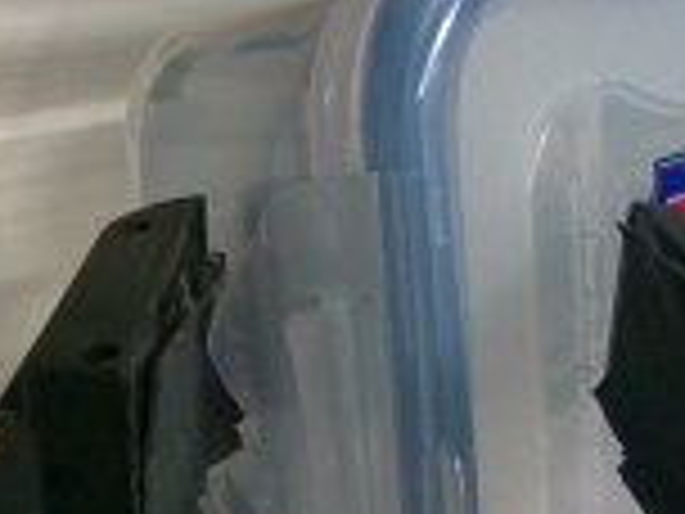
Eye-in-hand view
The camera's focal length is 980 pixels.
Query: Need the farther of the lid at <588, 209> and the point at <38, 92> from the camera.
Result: The point at <38, 92>.
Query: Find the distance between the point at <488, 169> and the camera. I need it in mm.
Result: 96 mm.
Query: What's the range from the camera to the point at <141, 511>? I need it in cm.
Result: 7.7 cm.
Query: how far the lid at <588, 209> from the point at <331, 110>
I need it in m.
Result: 0.040 m.
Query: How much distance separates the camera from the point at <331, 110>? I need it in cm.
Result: 8.7 cm.
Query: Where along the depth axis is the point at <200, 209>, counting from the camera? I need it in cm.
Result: 10.0 cm.
